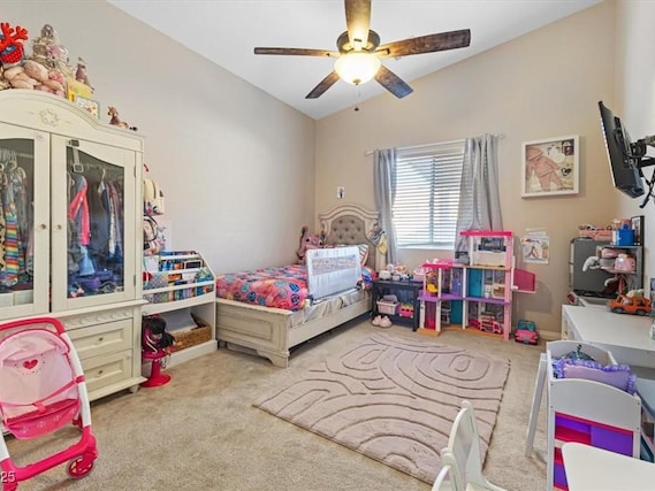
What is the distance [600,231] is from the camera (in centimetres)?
308

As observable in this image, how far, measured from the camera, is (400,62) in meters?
3.84

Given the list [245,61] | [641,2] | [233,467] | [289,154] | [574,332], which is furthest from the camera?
[289,154]

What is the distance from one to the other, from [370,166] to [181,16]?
2850 millimetres

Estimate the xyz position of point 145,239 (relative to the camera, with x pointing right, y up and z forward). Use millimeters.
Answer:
(-1474, 47, 2553)

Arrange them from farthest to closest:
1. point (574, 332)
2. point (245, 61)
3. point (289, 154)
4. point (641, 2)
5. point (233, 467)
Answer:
point (289, 154), point (245, 61), point (641, 2), point (574, 332), point (233, 467)

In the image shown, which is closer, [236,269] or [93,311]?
[93,311]

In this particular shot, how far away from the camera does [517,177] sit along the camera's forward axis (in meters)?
3.77

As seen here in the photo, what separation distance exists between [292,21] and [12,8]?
6.87ft

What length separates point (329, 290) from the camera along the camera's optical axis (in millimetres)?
3412

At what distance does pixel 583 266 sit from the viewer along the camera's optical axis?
3.00 metres

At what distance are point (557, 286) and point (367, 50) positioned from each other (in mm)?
3207

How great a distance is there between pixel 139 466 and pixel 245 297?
1.59m

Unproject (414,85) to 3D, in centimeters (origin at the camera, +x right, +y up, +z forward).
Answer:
(117, 216, 436)

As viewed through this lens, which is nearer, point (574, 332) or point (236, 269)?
point (574, 332)

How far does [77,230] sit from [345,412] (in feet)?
6.95

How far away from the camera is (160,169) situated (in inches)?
121

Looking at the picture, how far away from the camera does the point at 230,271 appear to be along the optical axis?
152 inches

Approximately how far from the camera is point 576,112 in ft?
11.4

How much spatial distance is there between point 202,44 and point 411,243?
342 cm

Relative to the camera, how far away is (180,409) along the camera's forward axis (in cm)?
208

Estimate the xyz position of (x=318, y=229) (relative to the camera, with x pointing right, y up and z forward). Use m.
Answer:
(-0.16, 0.27, 5.31)

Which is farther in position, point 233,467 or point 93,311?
point 93,311
